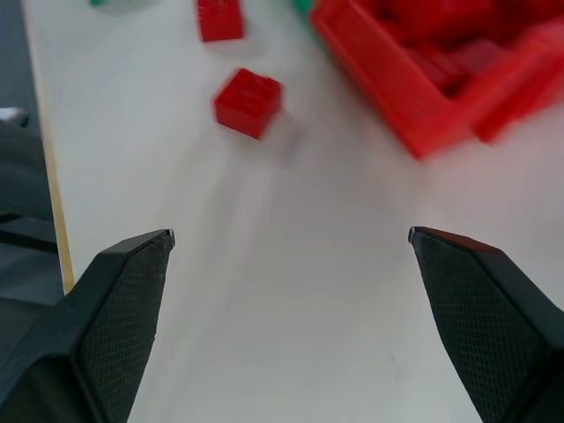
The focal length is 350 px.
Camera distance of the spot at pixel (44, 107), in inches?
8.6 in

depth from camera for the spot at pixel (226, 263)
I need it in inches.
6.7 in

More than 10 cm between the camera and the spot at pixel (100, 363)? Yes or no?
no

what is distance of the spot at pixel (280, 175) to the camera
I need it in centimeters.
19.7 cm

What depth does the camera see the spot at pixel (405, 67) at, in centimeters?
16.9 cm

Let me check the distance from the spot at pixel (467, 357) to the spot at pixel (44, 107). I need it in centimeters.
25.7 cm

